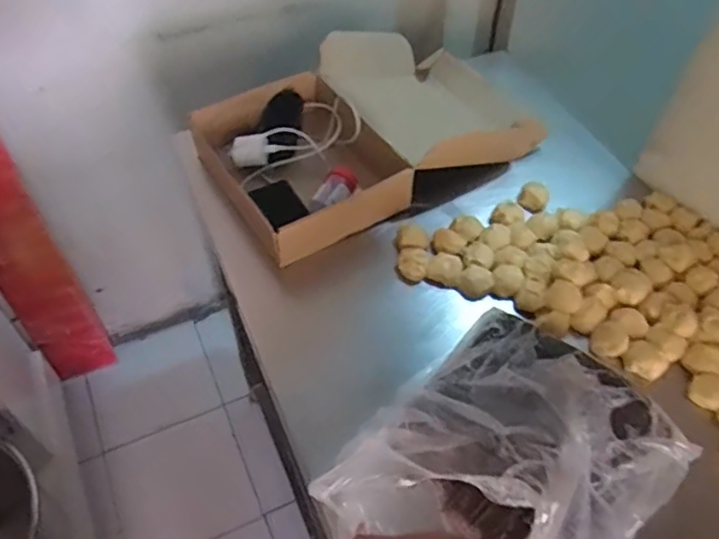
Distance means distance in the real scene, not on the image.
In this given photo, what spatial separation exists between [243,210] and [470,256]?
1.022 feet

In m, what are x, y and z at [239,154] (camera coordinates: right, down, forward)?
(-0.168, -0.161, 0.870)

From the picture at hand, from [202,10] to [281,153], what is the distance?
0.466 metres

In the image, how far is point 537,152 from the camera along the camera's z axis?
93.4cm

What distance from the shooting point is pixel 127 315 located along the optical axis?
5.164 ft

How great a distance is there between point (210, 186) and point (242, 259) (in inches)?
5.90

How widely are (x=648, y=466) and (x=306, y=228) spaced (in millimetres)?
447

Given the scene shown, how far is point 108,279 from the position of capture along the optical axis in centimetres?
149.6

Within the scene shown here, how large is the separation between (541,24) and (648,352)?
79.2 centimetres

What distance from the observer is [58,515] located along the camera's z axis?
44.75 inches

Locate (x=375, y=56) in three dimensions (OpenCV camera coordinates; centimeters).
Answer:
(2.5, -33.9, 98.8)

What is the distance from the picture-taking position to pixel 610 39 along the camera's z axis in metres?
1.162

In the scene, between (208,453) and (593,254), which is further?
(208,453)

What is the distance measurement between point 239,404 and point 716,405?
111.9cm

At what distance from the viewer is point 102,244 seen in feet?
4.746

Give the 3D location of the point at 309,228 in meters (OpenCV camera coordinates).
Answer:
(-0.062, -0.050, 0.764)

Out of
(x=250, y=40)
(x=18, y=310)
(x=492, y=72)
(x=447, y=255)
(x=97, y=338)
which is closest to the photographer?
(x=447, y=255)

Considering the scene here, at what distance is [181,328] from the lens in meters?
1.672

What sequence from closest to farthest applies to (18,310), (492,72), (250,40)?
(492,72), (250,40), (18,310)

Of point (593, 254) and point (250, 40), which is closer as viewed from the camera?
point (593, 254)

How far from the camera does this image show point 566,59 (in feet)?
4.006

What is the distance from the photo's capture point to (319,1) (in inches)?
48.41
